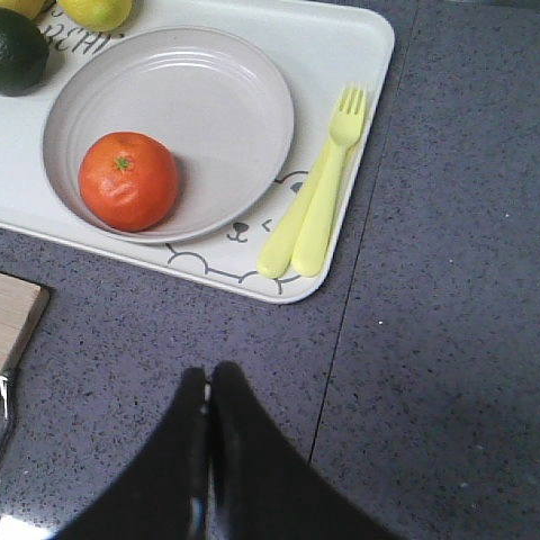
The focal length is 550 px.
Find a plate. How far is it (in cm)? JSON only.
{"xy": [195, 89], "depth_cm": 47.5}
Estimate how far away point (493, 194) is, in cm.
40.4
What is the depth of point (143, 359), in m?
0.388
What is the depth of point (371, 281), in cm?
38.8
